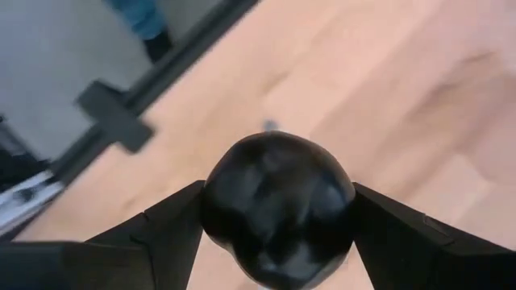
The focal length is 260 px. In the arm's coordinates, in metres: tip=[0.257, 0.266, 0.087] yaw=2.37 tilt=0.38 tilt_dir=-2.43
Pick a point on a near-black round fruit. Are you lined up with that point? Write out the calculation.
Near-black round fruit: at (277, 207)
Going straight down, the gripper lands at: (280, 191)
Error right in the image ≈ -0.006 m
Error up in the image ≈ 0.000 m
Image right, in the arm's axes = (cos(yaw), sin(yaw)) = (cos(2.37), sin(2.37)) = (-0.717, 0.697)
Image up, in the arm's axes = (-sin(yaw), cos(yaw)) = (-0.697, -0.717)
Move = error right · image right + error up · image up = -0.006 · (-0.717, 0.697) + 0.000 · (-0.697, -0.717) = (0.004, -0.004) m
New position = tip + move = (0.257, 0.266) + (0.004, -0.004) = (0.261, 0.262) m
Length of the move = √(0.004² + (-0.004)²) = 0.006 m
Lined up (within 0.02 m)? 0.006 < 0.02, so yes
